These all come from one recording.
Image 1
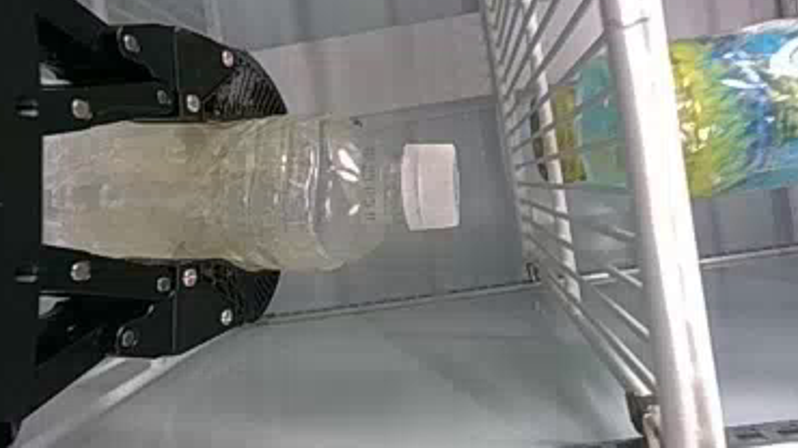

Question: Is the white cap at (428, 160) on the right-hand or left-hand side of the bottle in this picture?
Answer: right

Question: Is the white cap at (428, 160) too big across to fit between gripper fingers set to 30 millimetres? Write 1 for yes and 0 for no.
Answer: 0

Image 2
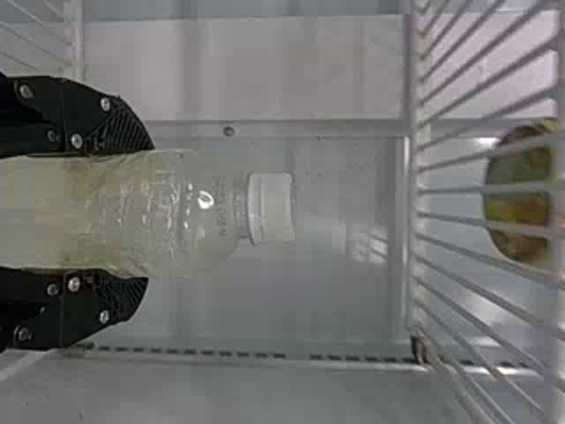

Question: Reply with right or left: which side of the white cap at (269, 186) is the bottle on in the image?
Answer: left

